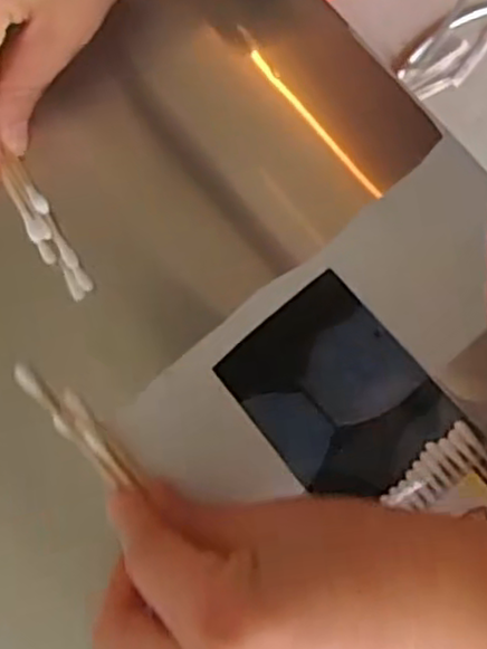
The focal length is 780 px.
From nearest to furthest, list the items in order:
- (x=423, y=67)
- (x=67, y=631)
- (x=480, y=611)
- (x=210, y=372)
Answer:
(x=480, y=611), (x=210, y=372), (x=67, y=631), (x=423, y=67)

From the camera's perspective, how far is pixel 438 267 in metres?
0.306

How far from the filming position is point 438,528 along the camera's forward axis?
0.234 m

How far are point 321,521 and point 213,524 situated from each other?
0.114 ft

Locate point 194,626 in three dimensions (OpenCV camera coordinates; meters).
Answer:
(-0.013, 0.077, 0.210)

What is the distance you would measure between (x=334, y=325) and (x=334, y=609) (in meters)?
0.114

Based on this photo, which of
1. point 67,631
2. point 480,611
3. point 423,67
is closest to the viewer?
point 480,611

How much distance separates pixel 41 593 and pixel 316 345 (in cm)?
36.8

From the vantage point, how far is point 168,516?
26.7 cm

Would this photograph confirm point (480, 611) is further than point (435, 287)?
No

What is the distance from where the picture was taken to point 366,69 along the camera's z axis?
0.318 meters

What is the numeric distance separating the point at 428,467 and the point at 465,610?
8.0cm

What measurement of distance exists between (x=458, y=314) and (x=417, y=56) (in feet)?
1.852

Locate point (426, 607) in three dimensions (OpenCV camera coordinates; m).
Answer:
(0.048, 0.074, 0.218)

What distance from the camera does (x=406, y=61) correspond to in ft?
2.592

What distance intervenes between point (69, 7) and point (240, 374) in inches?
5.75

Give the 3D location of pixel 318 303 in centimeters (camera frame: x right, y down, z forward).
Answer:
(2.9, -0.9, 30.2)

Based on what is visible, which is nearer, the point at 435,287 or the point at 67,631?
the point at 435,287

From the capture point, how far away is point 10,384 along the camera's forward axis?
2.134 ft

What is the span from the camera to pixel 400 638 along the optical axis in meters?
0.216

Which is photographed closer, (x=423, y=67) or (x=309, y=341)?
(x=309, y=341)

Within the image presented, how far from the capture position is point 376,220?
1.005ft

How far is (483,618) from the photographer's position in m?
0.216
